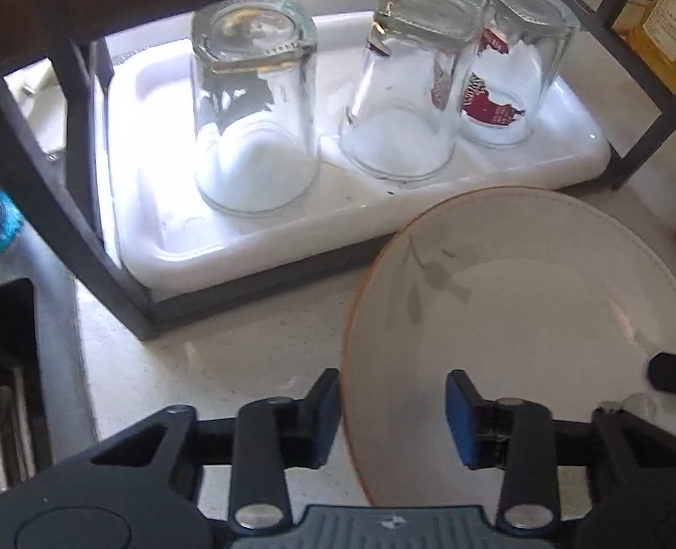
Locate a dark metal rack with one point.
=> x=91, y=233
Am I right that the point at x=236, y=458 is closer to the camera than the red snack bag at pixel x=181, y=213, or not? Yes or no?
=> not found
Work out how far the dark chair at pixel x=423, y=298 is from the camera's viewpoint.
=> no dark chair in view
